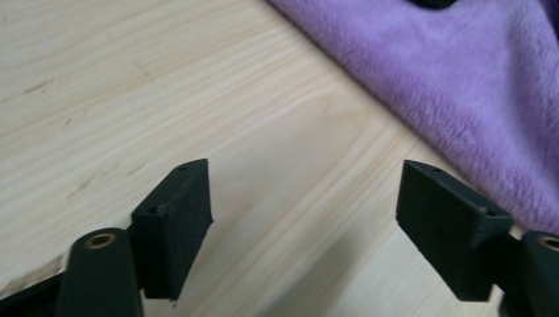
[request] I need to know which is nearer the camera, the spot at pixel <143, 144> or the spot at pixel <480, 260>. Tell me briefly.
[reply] The spot at pixel <480, 260> is closest.
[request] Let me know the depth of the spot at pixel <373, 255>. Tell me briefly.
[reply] The spot at pixel <373, 255> sits about 0.120 meters away.
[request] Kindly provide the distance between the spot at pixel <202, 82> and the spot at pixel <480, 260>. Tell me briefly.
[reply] My estimate is 0.137 meters.
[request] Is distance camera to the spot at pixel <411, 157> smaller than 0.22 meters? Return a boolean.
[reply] True
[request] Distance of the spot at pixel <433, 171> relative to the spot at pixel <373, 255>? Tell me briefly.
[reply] approx 0.050 meters
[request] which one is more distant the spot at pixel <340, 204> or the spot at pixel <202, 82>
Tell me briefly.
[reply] The more distant is the spot at pixel <202, 82>.
